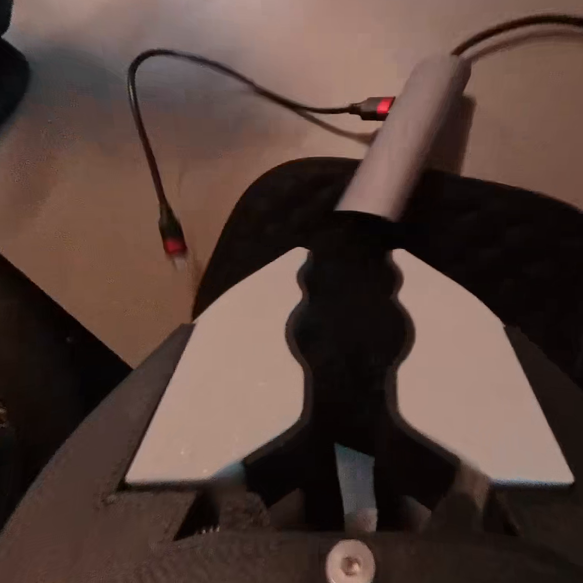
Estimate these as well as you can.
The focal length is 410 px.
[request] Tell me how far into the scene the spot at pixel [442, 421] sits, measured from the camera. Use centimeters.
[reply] 7 centimeters
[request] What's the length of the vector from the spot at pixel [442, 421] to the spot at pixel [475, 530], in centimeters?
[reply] 2 centimeters
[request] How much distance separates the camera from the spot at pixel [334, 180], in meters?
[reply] 0.19 meters
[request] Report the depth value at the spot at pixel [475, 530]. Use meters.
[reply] 0.06 meters
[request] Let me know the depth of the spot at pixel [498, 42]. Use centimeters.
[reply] 21 centimeters
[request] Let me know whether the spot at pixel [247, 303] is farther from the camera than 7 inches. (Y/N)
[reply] N
